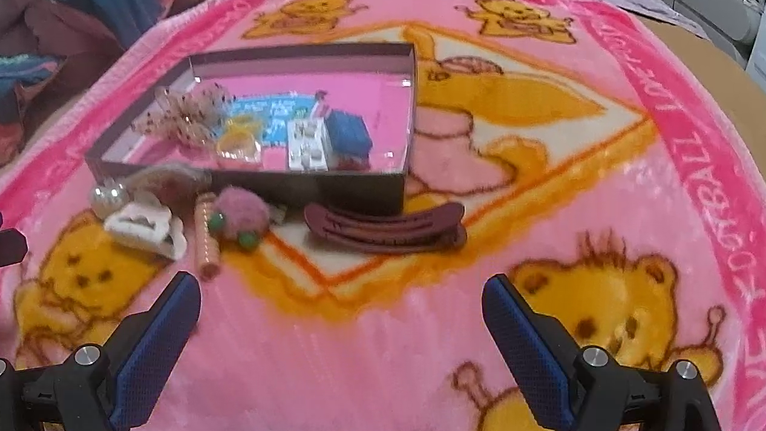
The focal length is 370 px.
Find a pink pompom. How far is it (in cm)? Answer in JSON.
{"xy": [245, 212], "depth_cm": 24.2}
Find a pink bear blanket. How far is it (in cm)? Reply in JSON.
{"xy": [342, 411], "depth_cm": 16.7}
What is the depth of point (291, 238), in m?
0.26
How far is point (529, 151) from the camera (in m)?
0.30
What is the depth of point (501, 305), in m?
0.10
